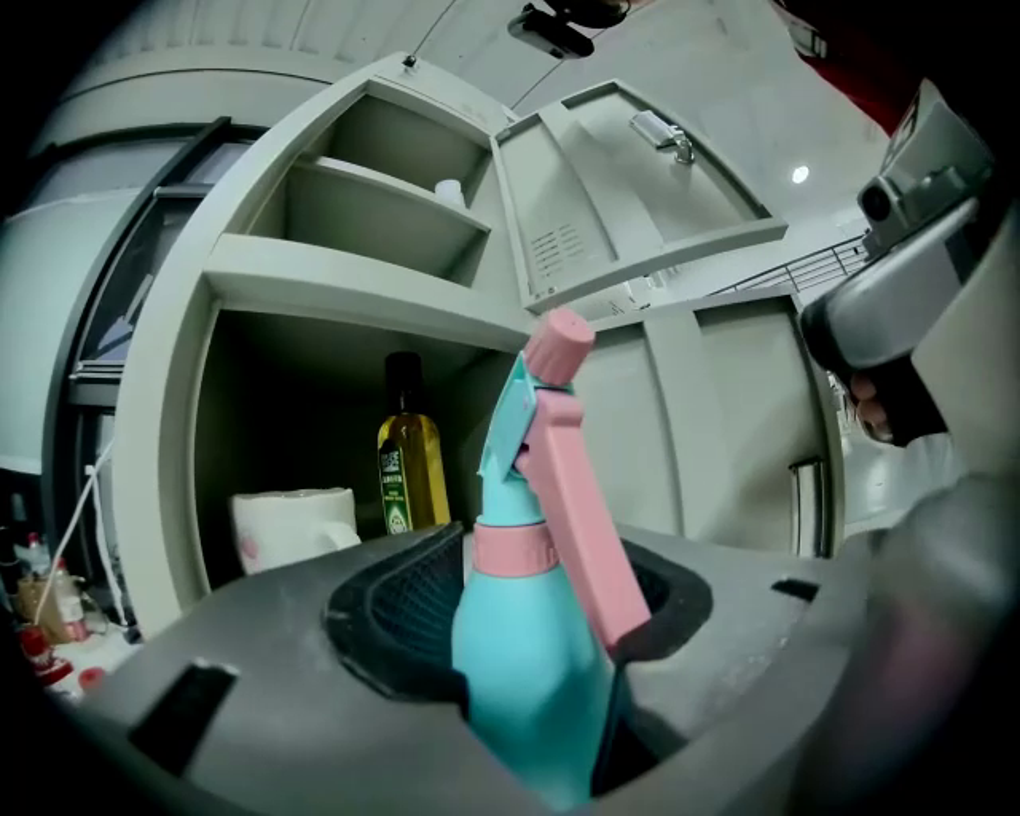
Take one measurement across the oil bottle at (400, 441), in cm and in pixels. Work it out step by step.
Physical size ≈ 5.3 cm
Edges: (378, 445), (438, 436)
Size in the image = √((438 − 378)² + (445 − 436)²) = 61 px
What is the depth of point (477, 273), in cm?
33.5
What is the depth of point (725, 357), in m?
0.163
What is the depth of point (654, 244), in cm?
16.7
